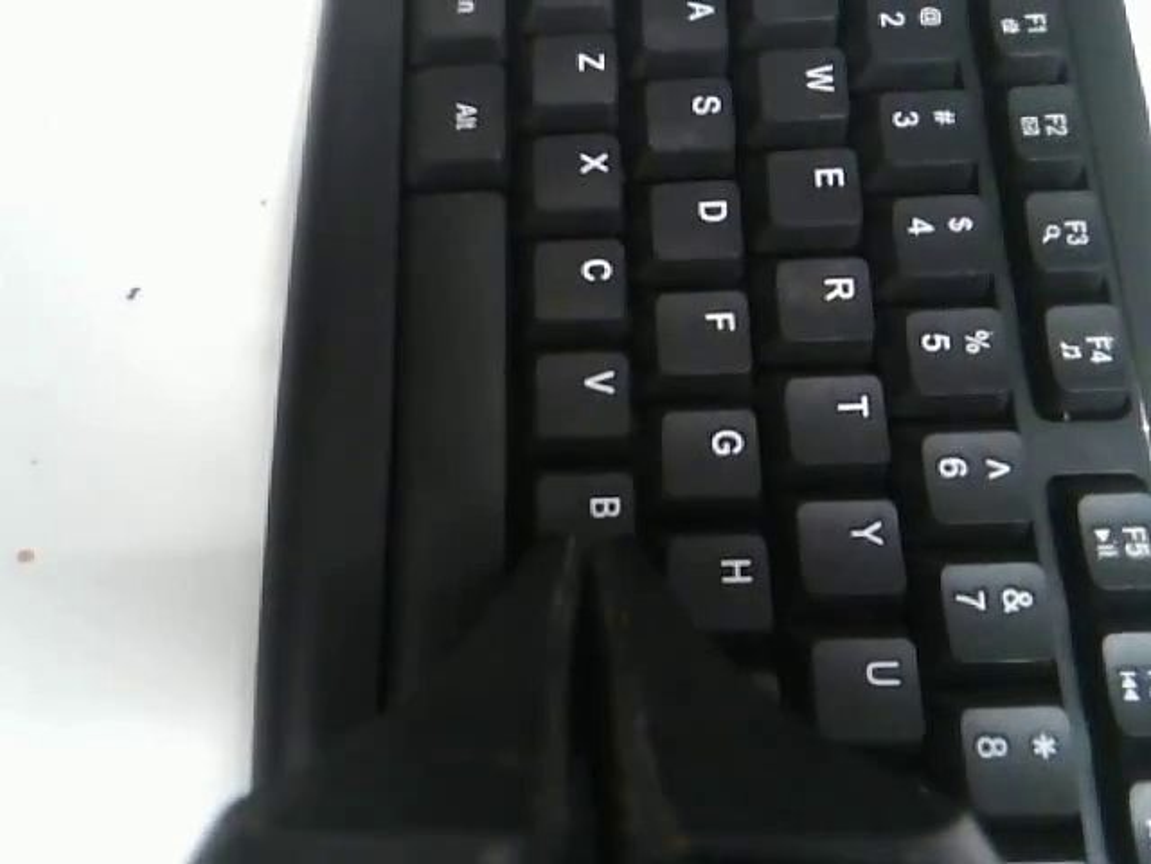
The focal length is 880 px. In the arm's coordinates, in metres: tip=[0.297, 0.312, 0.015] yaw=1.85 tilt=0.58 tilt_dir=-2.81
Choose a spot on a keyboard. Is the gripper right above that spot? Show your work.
Keyboard: pixel (752, 287)
Spot straight below the gripper: (586, 642)
Error right in the image ≈ 0.026 m
Error up in the image ≈ 0.055 m
Image right, in the arm's axes = (cos(yaw), sin(yaw)) = (cos(1.85), sin(1.85)) = (-0.276, 0.961)
Image up, in the arm's axes = (-sin(yaw), cos(yaw)) = (-0.961, -0.276)
Move = error right · image right + error up · image up = 0.026 · (-0.276, 0.961) + 0.055 · (-0.961, -0.276) = (-0.060, 0.010) m
Goal = tip + move = (0.297, 0.312) + (-0.060, 0.010) = (0.237, 0.322) m
Length of the move = √((-0.060)² + 0.010²) = 0.061 m
Lined up (within 0.02 m)? 0.061 ≥ 0.02, so no
